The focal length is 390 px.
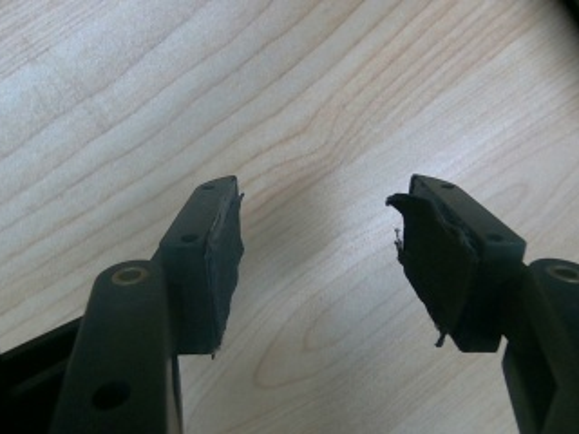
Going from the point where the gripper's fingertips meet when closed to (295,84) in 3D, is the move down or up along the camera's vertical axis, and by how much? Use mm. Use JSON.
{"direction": "up", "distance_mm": 42}

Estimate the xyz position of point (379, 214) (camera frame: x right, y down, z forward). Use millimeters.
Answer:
(33, -1, 143)

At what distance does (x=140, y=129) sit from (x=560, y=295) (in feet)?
0.407

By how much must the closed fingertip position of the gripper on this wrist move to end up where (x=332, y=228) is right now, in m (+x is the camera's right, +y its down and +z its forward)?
(0.009, 0.009, 0.034)

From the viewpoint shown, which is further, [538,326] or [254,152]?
[254,152]

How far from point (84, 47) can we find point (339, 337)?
0.132 meters

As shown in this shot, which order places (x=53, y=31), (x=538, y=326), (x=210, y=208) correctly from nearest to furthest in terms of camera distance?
(x=538, y=326), (x=210, y=208), (x=53, y=31)

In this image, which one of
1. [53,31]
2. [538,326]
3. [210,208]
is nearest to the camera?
[538,326]

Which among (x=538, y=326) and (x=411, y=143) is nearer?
(x=538, y=326)

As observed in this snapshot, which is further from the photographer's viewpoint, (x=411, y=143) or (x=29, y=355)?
(x=411, y=143)

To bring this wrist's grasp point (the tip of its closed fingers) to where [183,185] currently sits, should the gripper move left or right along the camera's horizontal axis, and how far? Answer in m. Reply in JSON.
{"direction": "left", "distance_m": 0.043}

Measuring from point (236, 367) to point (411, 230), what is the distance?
8.0cm

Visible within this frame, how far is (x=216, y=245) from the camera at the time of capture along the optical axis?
81 mm

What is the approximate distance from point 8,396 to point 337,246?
10.2 cm

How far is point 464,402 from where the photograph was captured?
15.1 centimetres

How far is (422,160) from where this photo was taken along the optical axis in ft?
0.473

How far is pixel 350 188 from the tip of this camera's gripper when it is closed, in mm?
37

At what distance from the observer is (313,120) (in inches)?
5.45

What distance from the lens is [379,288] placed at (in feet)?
0.474

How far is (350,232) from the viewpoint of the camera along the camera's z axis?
0.466ft

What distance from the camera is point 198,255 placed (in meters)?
0.076

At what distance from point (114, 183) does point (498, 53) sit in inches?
5.78

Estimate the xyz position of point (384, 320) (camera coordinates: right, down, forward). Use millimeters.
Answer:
(35, 39, 145)

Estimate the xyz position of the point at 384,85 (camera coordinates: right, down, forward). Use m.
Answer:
(0.034, -0.047, 0.141)

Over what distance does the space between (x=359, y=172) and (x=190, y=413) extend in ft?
0.341

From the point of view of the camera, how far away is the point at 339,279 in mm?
142

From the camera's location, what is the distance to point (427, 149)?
144 mm
